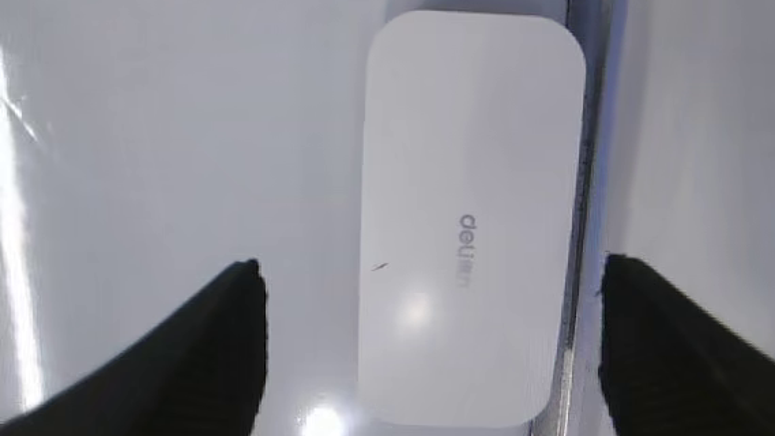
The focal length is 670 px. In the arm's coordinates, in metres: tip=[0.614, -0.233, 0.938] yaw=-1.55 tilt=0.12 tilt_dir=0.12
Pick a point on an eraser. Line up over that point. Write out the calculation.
Eraser: at (470, 217)
Spot straight below the gripper: (430, 175)
Offset right in the image ≈ 0.012 m
Offset up in the image ≈ -0.012 m
Image right, in the arm's axes = (cos(yaw), sin(yaw)) = (cos(-1.55), sin(-1.55)) = (0.021, -1.000)
Image up, in the arm's axes = (-sin(yaw), cos(yaw)) = (1.000, 0.021)
Move = offset right × image right + offset up × image up = 0.012 × (0.021, -1.000) + (-0.012) × (1.000, 0.021) = (-0.012, -0.012) m
New position = tip + move = (0.614, -0.233) + (-0.012, -0.012) = (0.602, -0.245) m
Length of the move = √((-0.012)² + (-0.012)²) = 0.017 m
Already lined up (within 0.02 m)? 0.017 < 0.02, so yes
